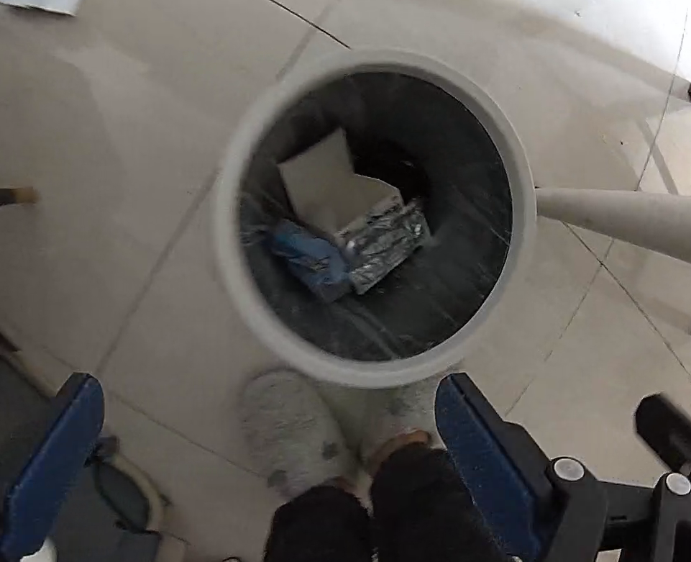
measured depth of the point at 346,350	36 cm
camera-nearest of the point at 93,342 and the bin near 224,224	the bin near 224,224
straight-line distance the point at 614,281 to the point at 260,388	62 cm
